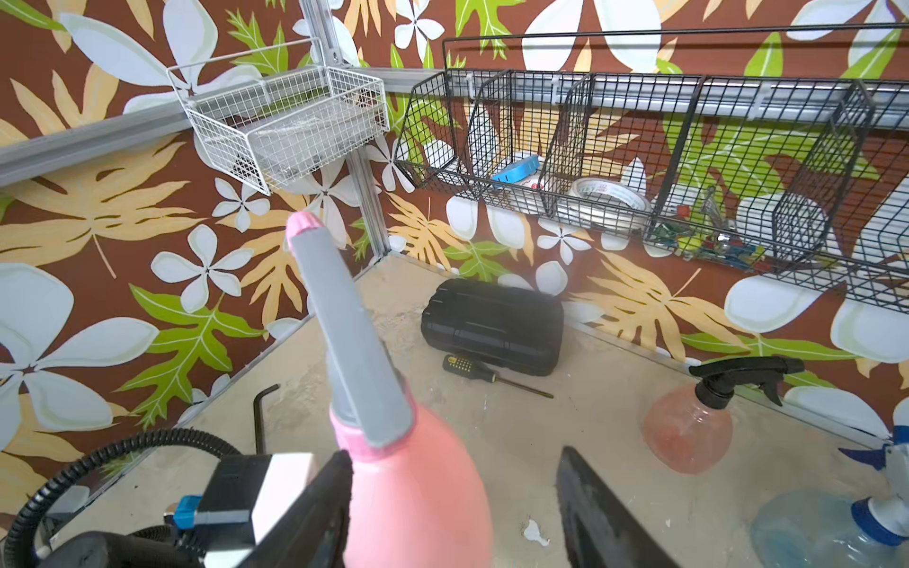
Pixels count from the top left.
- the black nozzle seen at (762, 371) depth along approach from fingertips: 19 centimeters
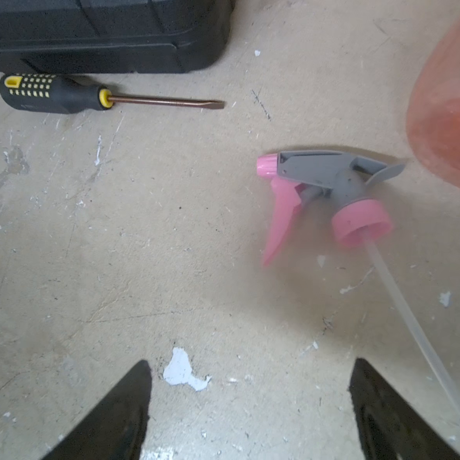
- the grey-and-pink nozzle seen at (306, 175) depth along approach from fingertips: 10 centimeters
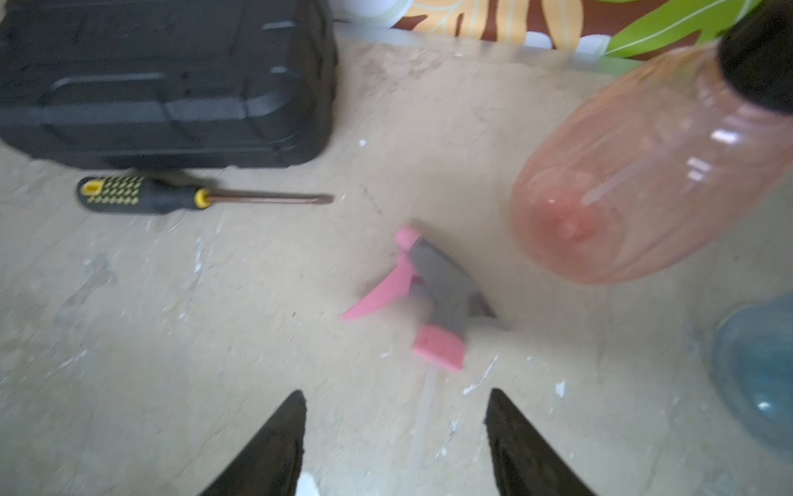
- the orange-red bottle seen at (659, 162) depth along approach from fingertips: 4 centimeters
